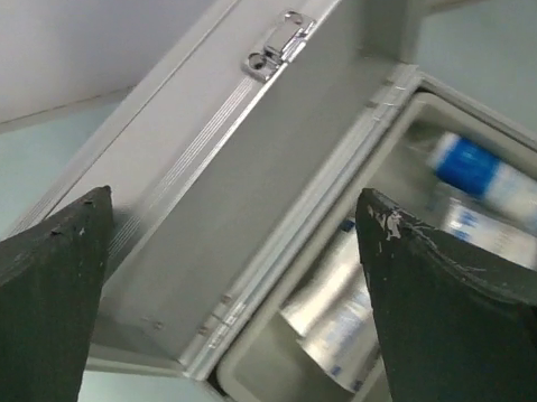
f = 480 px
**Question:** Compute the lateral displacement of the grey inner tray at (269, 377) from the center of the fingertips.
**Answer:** Right: 1.8 cm

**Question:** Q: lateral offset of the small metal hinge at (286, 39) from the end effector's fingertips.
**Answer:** Right: 1.6 cm

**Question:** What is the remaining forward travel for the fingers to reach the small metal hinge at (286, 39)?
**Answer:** 4.7 cm

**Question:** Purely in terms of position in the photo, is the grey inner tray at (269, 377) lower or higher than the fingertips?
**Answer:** Lower

